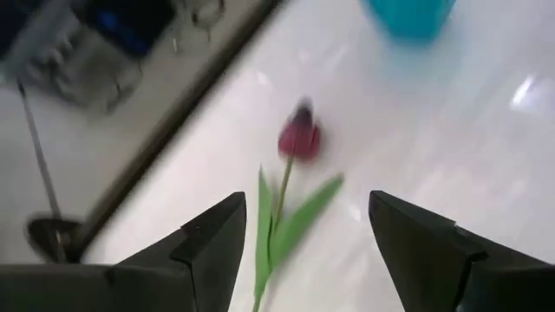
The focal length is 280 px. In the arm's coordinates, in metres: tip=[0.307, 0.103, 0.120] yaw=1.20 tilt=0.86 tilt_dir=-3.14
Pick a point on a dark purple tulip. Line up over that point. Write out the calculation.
Dark purple tulip: pixel (299, 139)
Where the gripper would land: (359, 248)
Gap right in the picture ≈ -0.036 m
Gap up in the picture ≈ 0.090 m
Picture right, in the arm's axes = (cos(yaw), sin(yaw)) = (cos(1.20), sin(1.20)) = (0.362, 0.932)
Picture up, in the arm's axes = (-sin(yaw), cos(yaw)) = (-0.932, 0.362)
Move = gap right × picture right + gap up × picture up = -0.036 × (0.362, 0.932) + 0.090 × (-0.932, 0.362) = (-0.097, -0.001) m
Target = tip + move = (0.307, 0.103) + (-0.097, -0.001) = (0.210, 0.102) m
Length of the move = √((-0.097)² + (-0.001)²) = 0.097 m
Lined up before moving (within 0.02 m)? 0.097 ≥ 0.02, so no
